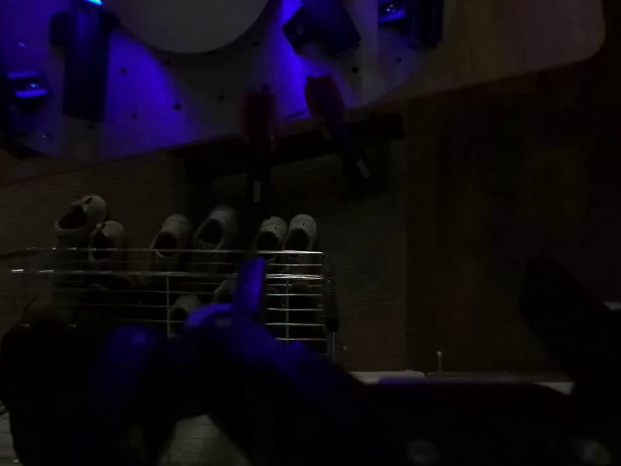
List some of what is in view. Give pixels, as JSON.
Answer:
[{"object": "wire rack", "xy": [169, 276]}]

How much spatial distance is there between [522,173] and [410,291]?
53.0 centimetres

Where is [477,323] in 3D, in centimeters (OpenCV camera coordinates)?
(56.1, 30.5, 159.3)

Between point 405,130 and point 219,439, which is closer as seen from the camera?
point 219,439

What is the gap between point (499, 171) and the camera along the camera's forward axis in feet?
5.108

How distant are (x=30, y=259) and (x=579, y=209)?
1.843 meters

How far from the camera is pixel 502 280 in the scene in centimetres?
158.3

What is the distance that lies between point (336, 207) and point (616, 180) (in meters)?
0.911

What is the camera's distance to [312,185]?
5.163ft

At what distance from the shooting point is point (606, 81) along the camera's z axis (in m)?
1.524

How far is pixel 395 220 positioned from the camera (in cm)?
157.7

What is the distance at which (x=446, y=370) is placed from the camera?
1.603m

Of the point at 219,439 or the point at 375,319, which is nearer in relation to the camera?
the point at 219,439

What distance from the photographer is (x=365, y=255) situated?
5.204 feet

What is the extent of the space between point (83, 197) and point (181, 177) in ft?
1.114

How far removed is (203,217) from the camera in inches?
62.56

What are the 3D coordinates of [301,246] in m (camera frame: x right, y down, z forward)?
(-0.028, 0.045, 1.533)

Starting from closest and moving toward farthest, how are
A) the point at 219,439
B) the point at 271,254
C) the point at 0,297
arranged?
1. the point at 219,439
2. the point at 271,254
3. the point at 0,297
